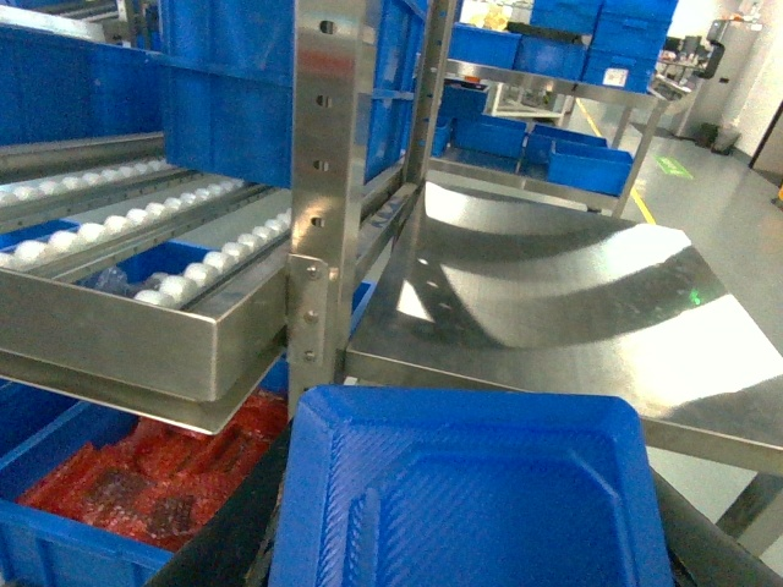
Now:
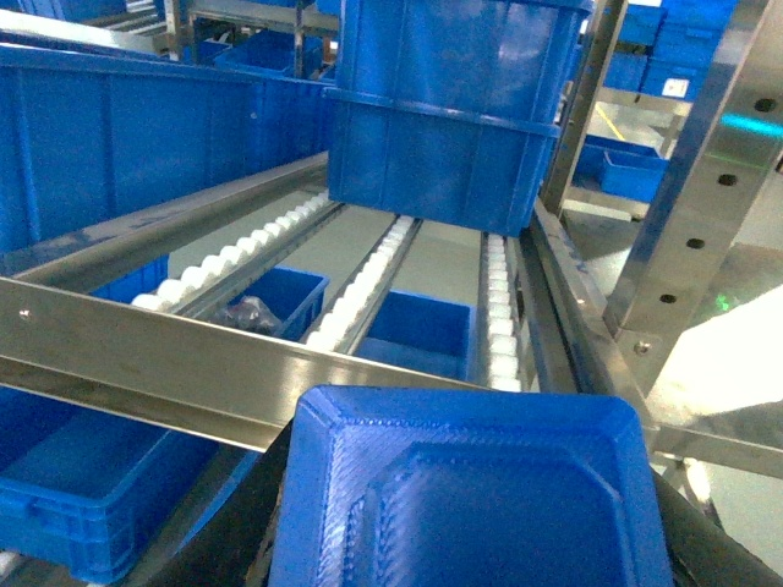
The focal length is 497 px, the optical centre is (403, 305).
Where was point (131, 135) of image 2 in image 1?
out of view
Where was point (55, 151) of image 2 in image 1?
out of view
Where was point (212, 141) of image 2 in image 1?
[27, 100]
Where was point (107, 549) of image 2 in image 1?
out of view
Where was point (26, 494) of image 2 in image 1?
out of view
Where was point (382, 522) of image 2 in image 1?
moved
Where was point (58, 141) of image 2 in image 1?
out of view
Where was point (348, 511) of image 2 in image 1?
moved
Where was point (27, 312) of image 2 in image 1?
out of view
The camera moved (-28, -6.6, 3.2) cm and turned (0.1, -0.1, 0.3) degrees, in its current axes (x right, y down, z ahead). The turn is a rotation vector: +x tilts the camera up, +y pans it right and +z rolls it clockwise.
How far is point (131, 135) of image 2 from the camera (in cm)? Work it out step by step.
Match in image 1: out of view, so can't triangulate
Depth by eye ≈ 52.3 cm
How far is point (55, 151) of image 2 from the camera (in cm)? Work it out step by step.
Match in image 1: out of view, so can't triangulate
Depth by eye ≈ 43.6 cm
